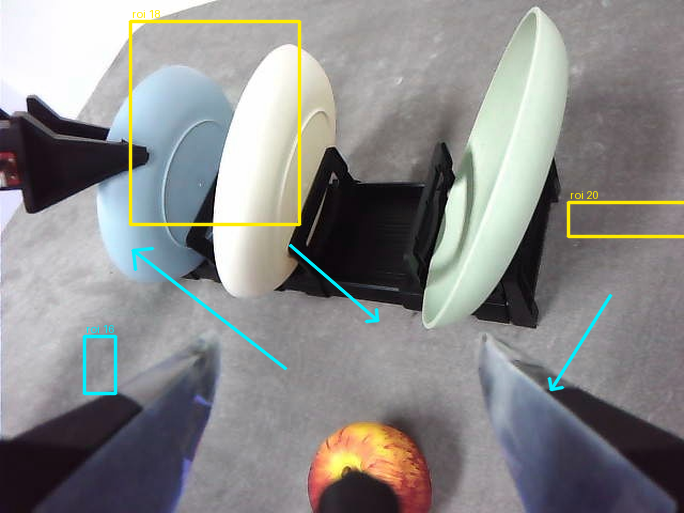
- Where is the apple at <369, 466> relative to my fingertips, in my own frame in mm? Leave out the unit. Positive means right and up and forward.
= +11, -143, +101
